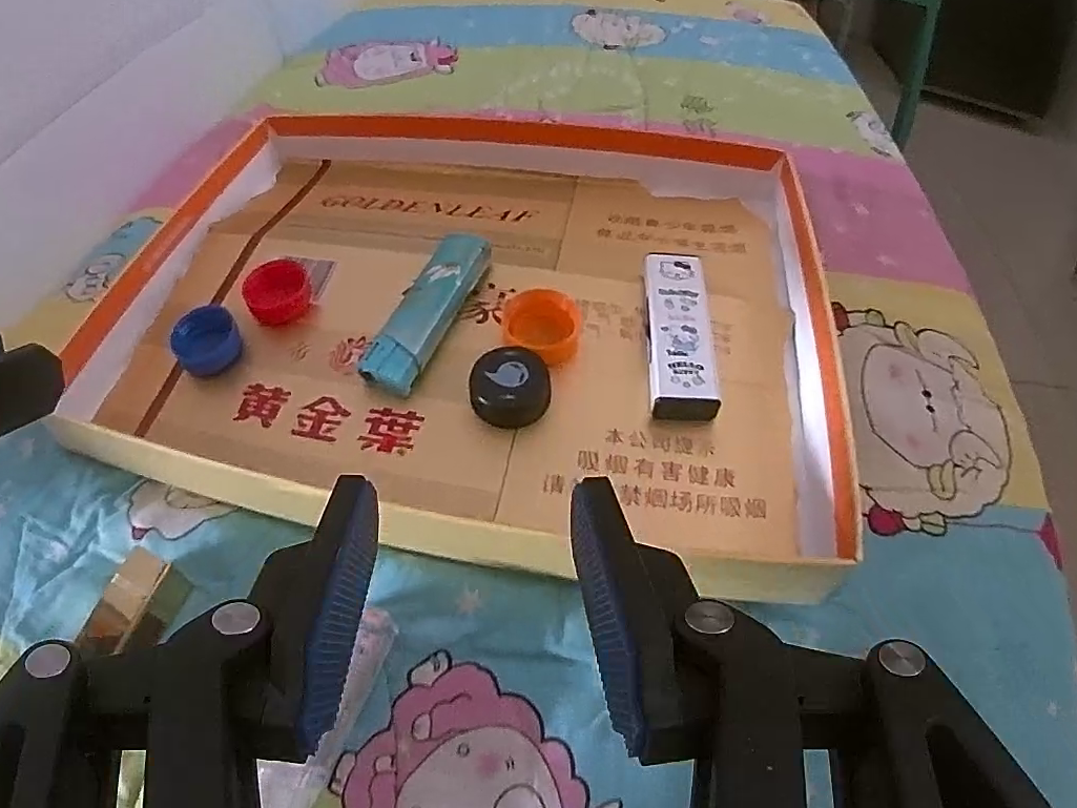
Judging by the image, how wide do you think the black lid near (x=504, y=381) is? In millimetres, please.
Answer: 29 mm
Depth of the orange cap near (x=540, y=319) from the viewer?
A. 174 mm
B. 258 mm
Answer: B.
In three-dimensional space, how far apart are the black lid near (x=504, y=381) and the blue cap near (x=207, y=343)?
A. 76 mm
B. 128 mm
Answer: B.
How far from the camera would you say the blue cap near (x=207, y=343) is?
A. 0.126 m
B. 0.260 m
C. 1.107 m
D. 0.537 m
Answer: B.
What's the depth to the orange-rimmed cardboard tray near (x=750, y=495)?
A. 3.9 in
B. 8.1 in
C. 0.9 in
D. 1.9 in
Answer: B.
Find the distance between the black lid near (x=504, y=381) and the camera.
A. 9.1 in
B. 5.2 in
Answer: A.
